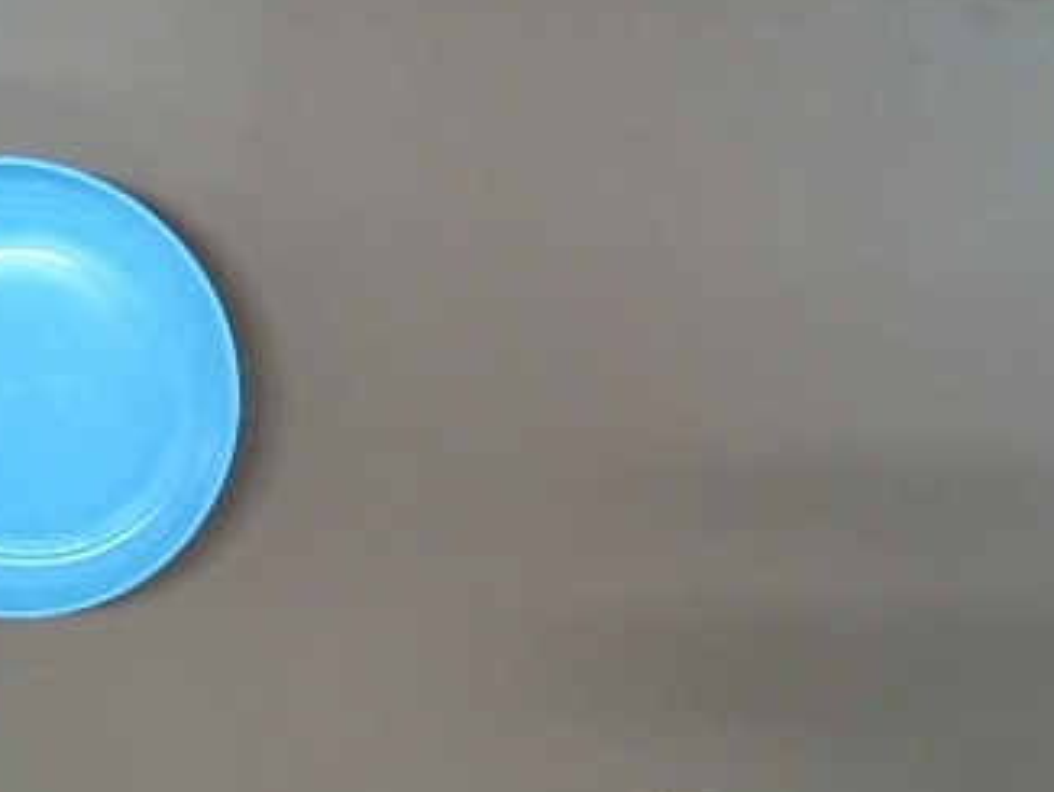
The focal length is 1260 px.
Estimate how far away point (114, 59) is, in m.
0.532
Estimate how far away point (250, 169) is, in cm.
53.8
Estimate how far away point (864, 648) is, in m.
0.564
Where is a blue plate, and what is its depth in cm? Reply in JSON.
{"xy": [11, 389], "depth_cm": 54.8}
